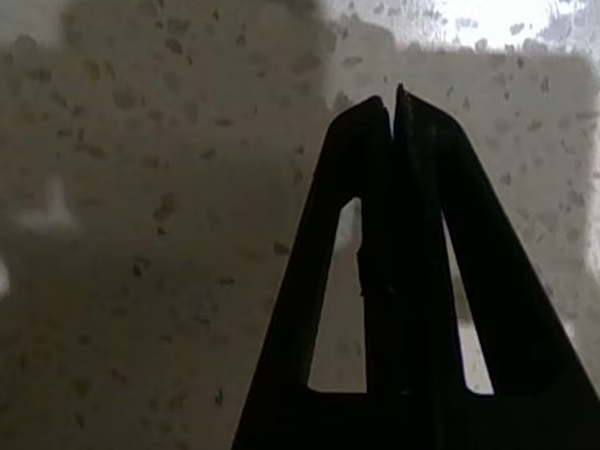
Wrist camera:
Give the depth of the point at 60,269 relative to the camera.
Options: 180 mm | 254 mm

180 mm

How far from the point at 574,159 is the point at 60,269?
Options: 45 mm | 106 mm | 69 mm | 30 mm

106 mm

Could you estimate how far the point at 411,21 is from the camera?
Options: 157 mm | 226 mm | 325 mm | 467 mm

157 mm

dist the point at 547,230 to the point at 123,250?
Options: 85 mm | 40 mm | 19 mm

85 mm

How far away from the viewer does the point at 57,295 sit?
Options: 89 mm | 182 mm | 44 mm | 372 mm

182 mm

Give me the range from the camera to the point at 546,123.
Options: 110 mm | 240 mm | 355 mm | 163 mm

163 mm

